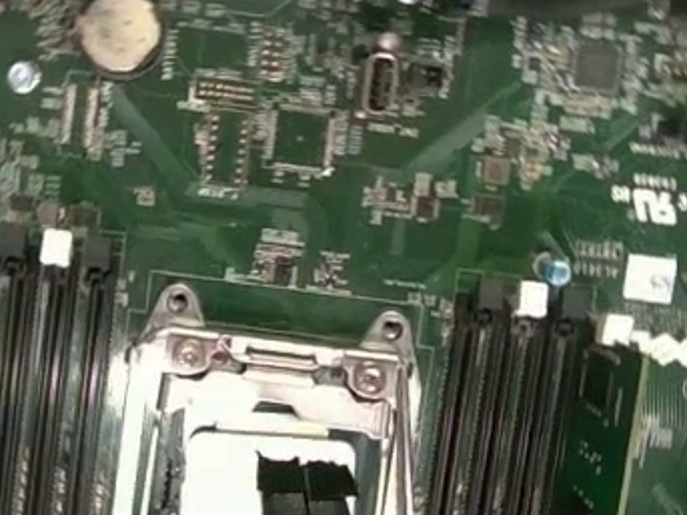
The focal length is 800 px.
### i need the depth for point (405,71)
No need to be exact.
20 cm

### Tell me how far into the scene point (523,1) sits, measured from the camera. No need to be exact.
19 cm

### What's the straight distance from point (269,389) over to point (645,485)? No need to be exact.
11 cm

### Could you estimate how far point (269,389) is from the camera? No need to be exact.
20 cm

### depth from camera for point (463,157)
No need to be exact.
21 cm

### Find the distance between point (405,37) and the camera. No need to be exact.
20 cm

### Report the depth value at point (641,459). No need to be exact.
23 cm

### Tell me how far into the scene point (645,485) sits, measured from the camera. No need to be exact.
23 cm

